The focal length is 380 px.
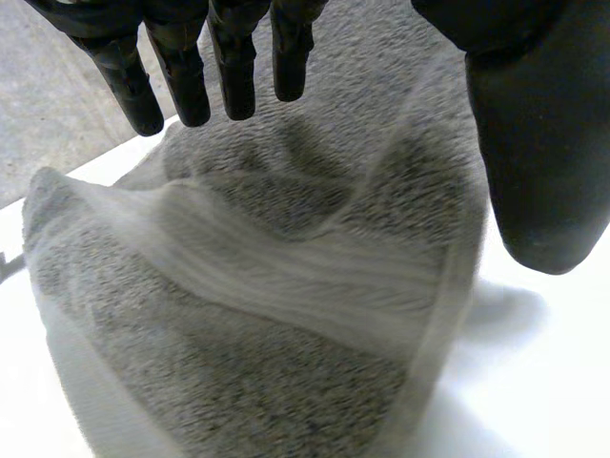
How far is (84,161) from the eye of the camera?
2.066 feet

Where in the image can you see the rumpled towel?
[268,316]

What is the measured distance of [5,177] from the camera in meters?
0.57

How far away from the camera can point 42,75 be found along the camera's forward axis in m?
0.57

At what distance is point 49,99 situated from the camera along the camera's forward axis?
0.58 m

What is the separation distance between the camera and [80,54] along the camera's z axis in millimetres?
594

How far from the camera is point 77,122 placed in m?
0.61

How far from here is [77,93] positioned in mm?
603

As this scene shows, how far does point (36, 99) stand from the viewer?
574mm
